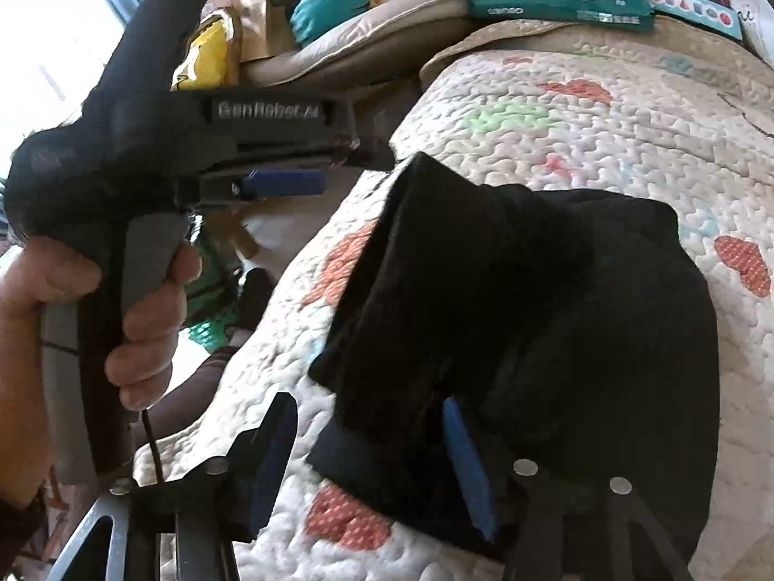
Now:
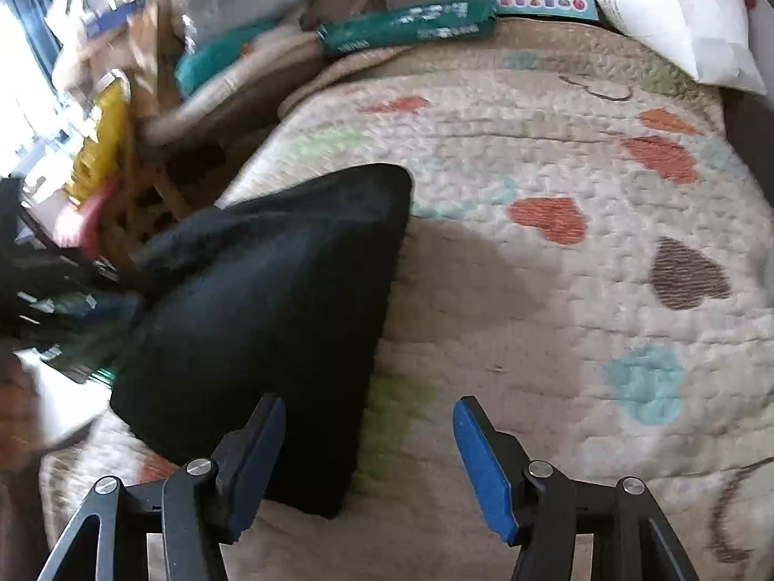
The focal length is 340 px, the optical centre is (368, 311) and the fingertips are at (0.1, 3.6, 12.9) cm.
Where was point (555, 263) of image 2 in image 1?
[751, 315]
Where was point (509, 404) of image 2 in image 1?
[722, 453]
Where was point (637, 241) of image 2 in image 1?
out of view
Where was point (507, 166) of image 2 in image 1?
[704, 192]
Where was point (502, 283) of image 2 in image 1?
[718, 328]
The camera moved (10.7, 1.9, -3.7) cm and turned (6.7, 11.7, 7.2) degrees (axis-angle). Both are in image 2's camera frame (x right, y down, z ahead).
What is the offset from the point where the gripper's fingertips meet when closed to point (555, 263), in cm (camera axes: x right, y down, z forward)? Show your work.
Match in image 1: (751, 315)
Lens distortion: too large to triangulate
Depth by eye ≈ 19.9 cm
Right of the camera ≈ 12.4 cm
Down from the camera ≈ -3.2 cm
From the fingertips = (right, down, depth) - fingertips = (12.4, -3.2, 19.9) - (0.1, 3.6, 12.9) = (12.3, -6.8, 7.0) cm
Between the fingers? no
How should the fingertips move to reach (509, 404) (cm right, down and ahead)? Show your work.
Match in image 1: (722, 453)
Lens distortion: too large to triangulate
Depth by eye ≈ 15.4 cm
Right of the camera ≈ 7.0 cm
Down from the camera ≈ 4.6 cm
From the fingertips = (right, down, depth) - fingertips = (7.0, 4.6, 15.4) - (0.1, 3.6, 12.9) = (6.9, 1.0, 2.5) cm
Between the fingers? no
